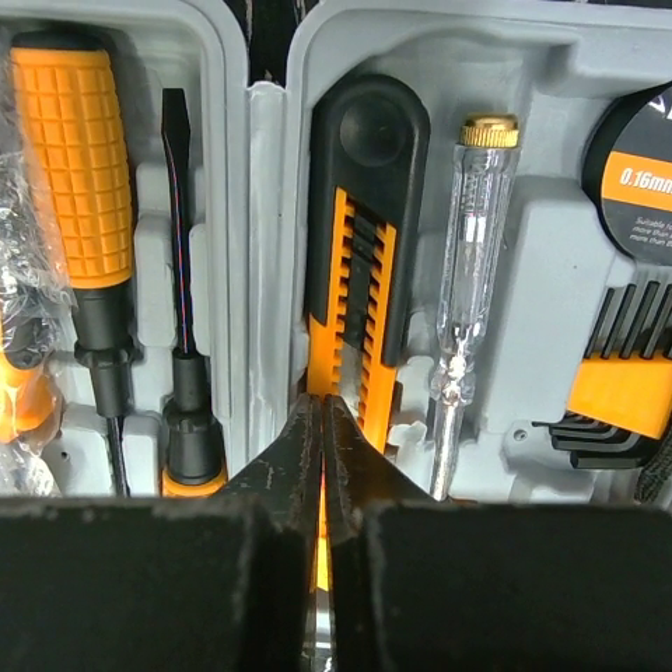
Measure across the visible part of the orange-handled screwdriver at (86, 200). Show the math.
Physical span ~ 10.1 cm
Opposite edges: (53, 30), (128, 412)
Span in pixels = sqrt((128 - 53)**2 + (412 - 30)**2) = 389 px
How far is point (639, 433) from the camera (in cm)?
16.4
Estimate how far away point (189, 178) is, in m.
0.137
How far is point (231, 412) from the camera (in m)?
0.152
